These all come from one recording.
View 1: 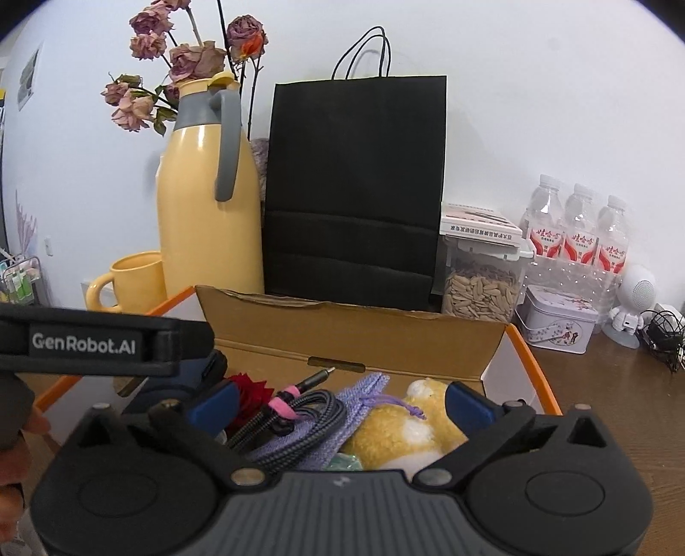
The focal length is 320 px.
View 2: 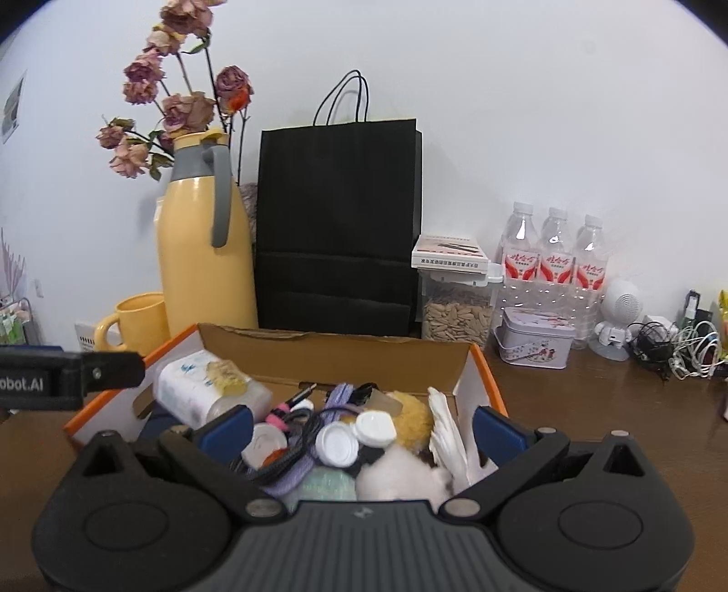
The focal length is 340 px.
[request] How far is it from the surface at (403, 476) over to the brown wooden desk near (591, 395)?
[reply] 31.9 centimetres
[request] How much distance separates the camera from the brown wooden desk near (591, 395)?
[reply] 36.9 centimetres
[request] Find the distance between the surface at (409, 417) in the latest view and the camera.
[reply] 26.4 centimetres
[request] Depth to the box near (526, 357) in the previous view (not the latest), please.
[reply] 21.9 centimetres
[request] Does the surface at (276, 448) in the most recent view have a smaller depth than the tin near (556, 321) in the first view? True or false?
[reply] True
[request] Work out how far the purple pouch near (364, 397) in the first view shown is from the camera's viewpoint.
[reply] 17.8 centimetres
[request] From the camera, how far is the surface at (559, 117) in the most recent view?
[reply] 41.4 centimetres
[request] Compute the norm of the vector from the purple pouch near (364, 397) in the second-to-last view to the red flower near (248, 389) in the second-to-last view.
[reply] 10.4 centimetres
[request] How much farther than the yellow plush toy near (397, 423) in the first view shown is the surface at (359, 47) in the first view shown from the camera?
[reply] 22.6 centimetres
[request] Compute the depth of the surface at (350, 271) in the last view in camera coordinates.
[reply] 49.3 centimetres
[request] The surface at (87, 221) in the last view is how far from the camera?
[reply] 75.9 centimetres
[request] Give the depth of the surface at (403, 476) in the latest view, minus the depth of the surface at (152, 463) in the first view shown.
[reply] 15.5 centimetres
